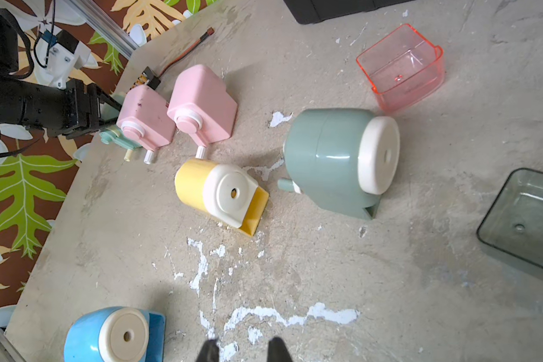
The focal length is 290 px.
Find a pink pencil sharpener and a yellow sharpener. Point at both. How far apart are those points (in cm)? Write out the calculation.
Pink pencil sharpener: pixel (202, 109), depth ≈ 35.5 cm
Yellow sharpener: pixel (217, 188), depth ≈ 24.8 cm
Offset across the image ≈ 9.3 cm
Depth offset = 35.5 - 24.8 = 10.7 cm
Straight-line distance = sqrt(offset across the image^2 + depth offset^2) = sqrt(9.3^2 + 10.7^2) = 14.2 cm
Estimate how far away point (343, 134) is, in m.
0.190
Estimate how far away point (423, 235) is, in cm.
21.5
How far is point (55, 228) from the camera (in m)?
0.647
